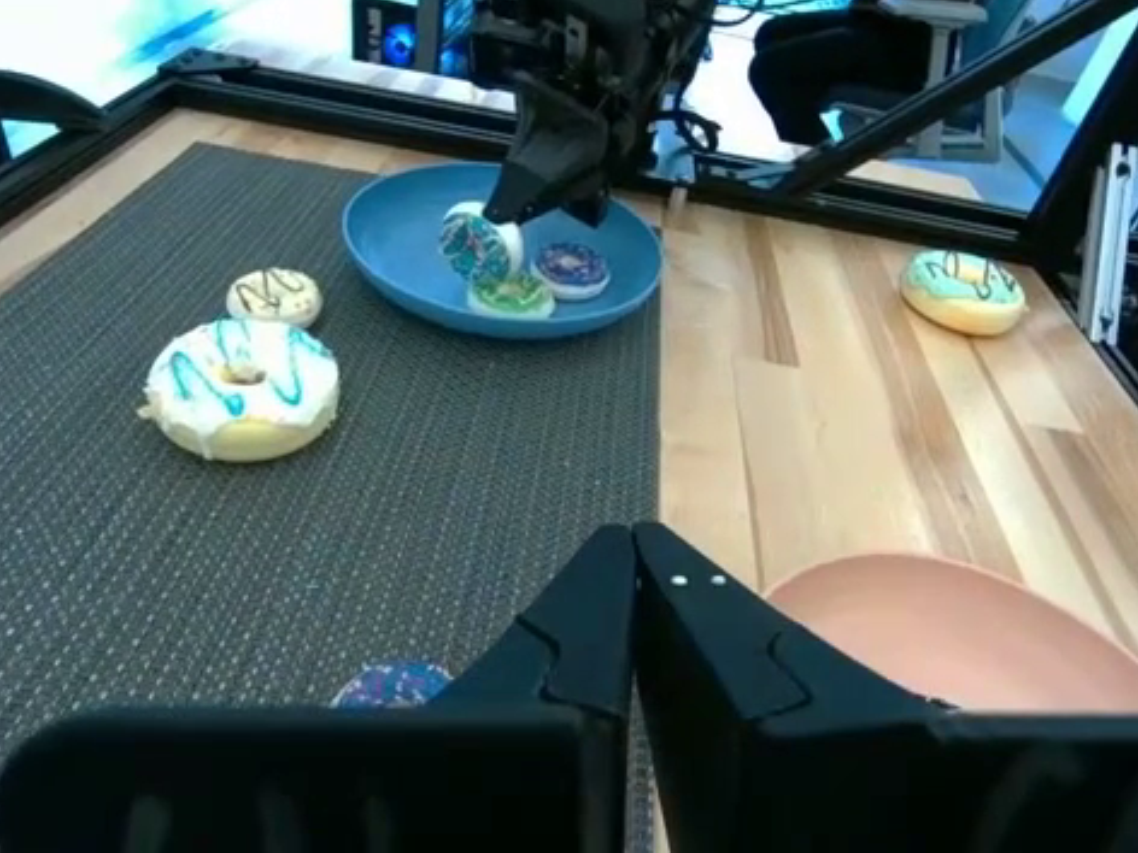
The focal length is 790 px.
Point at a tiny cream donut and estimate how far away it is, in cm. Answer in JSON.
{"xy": [247, 372], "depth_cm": 35.7}
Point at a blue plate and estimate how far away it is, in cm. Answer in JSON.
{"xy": [401, 203], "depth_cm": 53.2}
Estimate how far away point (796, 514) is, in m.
0.385
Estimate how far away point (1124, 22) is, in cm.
58.7
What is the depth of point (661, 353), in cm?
47.6
